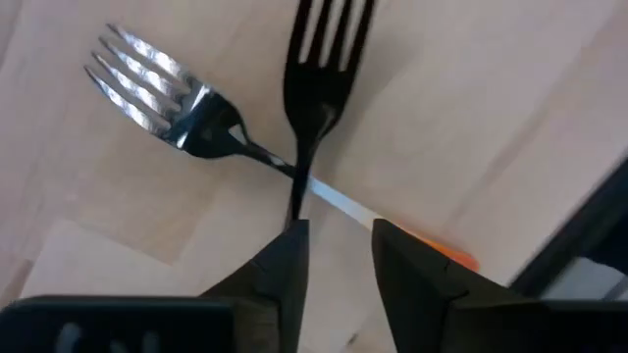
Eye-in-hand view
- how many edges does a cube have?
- A cube has 12 edges.
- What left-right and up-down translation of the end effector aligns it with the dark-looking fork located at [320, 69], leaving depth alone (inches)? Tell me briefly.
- Adjust 0.3 in left and 2.1 in up.
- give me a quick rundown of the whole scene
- Two forks lie crossed on a pale surface, one black and one shiny metal with an orange end on its handle. Dark gripper fingers come in from the bottom edge, near where the forks cross. There's also a dark, blurry object at the right edge.
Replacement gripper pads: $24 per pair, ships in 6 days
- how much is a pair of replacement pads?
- $24 per pair
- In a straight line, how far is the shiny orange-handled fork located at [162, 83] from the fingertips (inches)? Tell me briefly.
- About 3.0 in straight-line.
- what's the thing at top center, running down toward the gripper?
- a black fork
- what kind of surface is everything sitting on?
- It's a light, wood-look surface.
